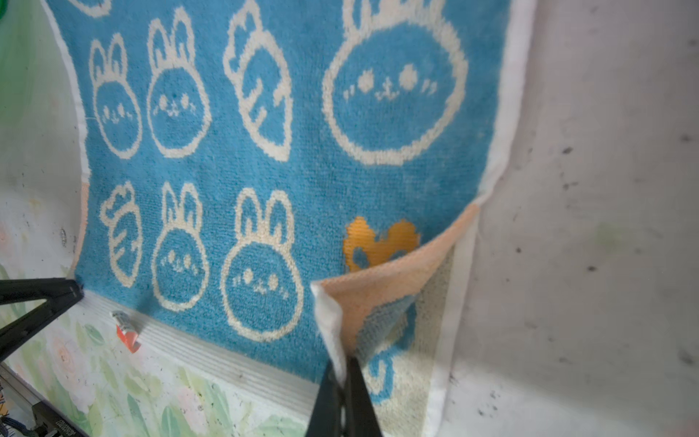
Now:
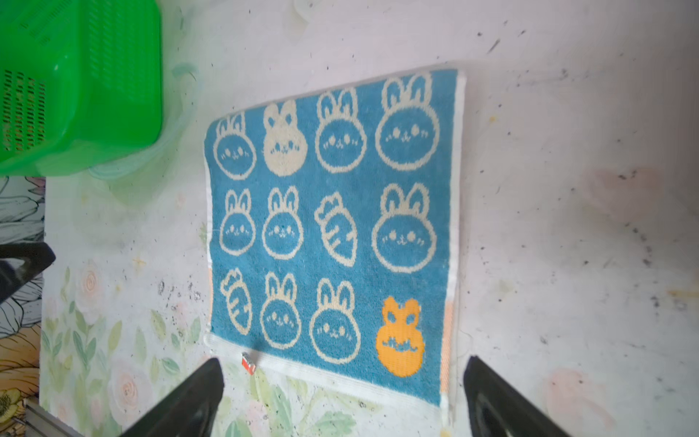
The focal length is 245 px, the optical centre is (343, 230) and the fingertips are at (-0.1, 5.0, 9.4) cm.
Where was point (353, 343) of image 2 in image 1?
[290, 304]
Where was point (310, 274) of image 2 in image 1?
[225, 182]
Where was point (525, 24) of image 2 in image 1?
out of view
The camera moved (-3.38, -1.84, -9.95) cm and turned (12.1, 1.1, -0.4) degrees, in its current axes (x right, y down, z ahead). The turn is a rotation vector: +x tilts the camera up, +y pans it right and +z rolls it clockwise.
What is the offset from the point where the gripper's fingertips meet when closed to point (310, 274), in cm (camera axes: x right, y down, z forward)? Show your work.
Match in image 1: (225, 182)
Lens distortion: small
With the camera's turn undone = (225, 182) rotated by (-12.1, -1.1, 0.4) degrees = (222, 233)
Parallax in x = 222 - 310 = -88 px
Pixels from centre = 222 - 343 = -121 px
Depth = (focal length · move right - pixels from centre · move ahead) / parallax = (245 · (-3.38) - (-121) · (-9.95)) / (-88) = (-828.1 - 1203.95) / (-88) = -2032.05 / (-88) = 23.1 cm
Right of the camera ≈ -3.1 cm
Down from the camera ≈ 3.9 cm
From the fingertips = (right, down, depth) - fingertips = (-3.1, 3.9, 23.1) - (-0.1, 5.0, 9.4) = (-3.0, -1.1, 13.7) cm
Is that point where the fingertips would close? no
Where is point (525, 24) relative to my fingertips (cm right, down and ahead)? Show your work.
Match in image 1: out of view, so can't triangulate
Estimated depth ≈ 17.2 cm
Right of the camera ≈ 12.8 cm
Down from the camera ≈ -13.6 cm
From the fingertips = (right, down, depth) - fingertips = (12.8, -13.6, 17.2) - (-0.1, 5.0, 9.4) = (12.9, -18.6, 7.8) cm
Is that point where the fingertips would close? no
